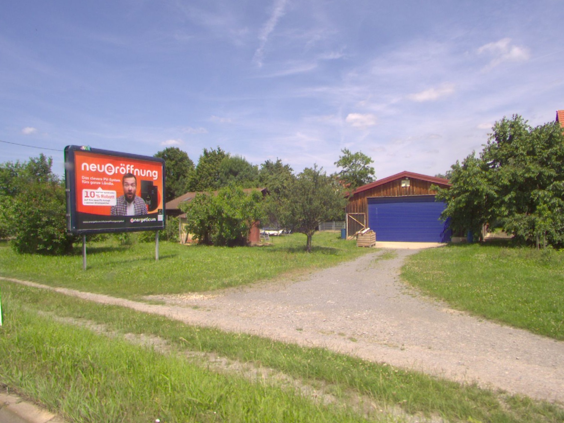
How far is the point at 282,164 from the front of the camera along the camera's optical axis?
212ft

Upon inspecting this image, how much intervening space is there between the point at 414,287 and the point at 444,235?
17189 mm

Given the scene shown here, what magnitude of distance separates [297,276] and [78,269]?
759 centimetres

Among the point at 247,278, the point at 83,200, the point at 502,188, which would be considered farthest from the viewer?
the point at 502,188

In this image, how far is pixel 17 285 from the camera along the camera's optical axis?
10044 mm

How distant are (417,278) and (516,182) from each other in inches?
582

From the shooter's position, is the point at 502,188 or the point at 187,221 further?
the point at 187,221

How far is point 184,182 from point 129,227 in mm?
44975

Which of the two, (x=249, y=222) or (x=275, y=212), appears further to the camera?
(x=249, y=222)

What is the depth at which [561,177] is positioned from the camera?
62.6 feet

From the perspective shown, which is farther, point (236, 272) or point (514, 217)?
point (514, 217)

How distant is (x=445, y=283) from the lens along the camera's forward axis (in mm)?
9655

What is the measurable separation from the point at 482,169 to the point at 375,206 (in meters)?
8.75

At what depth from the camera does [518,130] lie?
19515 mm

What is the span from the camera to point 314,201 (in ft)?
57.7

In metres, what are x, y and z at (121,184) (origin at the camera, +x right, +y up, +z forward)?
(-5.92, 0.94, 13.86)

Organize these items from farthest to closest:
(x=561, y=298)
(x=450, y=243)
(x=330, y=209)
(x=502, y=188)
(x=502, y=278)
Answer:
1. (x=450, y=243)
2. (x=502, y=188)
3. (x=330, y=209)
4. (x=502, y=278)
5. (x=561, y=298)

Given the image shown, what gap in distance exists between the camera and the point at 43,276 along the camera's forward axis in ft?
38.6

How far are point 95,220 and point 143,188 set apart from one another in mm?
2253

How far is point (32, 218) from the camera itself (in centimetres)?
1711

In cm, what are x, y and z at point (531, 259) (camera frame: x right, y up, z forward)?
(887, -164, 1277)

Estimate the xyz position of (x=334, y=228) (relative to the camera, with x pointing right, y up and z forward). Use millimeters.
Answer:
(6066, -1877, 42077)

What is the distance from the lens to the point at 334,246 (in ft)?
76.0
